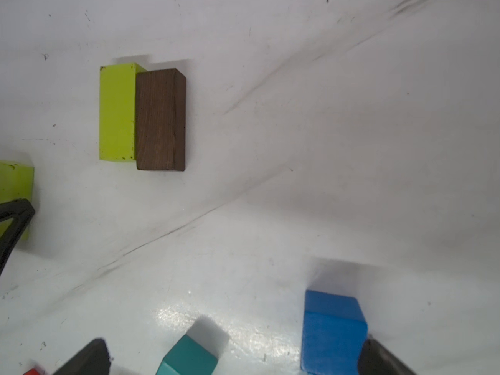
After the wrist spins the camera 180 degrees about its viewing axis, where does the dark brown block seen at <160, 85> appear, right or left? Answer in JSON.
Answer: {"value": "right"}
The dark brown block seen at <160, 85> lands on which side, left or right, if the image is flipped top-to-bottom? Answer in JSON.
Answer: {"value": "left"}
